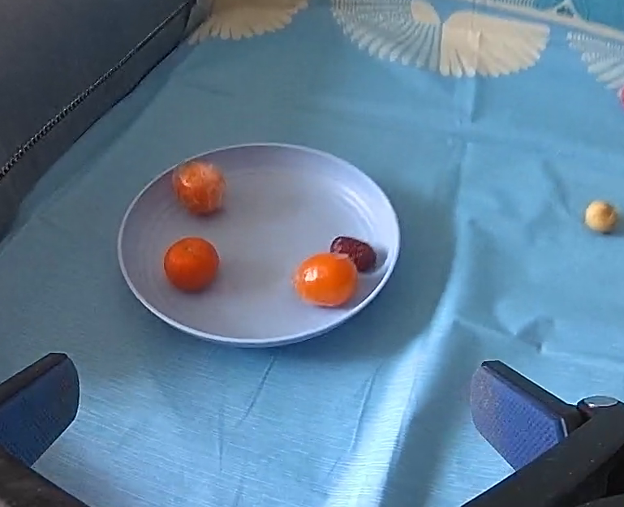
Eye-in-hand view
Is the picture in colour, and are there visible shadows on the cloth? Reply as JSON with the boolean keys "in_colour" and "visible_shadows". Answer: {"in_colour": true, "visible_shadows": true}
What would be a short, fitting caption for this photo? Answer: Fruit on a round plate
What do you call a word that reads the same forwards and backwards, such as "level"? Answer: A palindrome
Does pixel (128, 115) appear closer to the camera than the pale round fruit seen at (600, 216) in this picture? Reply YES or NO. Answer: NO
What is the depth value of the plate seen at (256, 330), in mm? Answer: ~389 mm
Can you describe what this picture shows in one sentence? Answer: Between two gripper fingers, a pale round plate holding three orange fruits and a dark red wrinkled one sits on a blue cloth, with a small tan ball-shaped item off to the right.
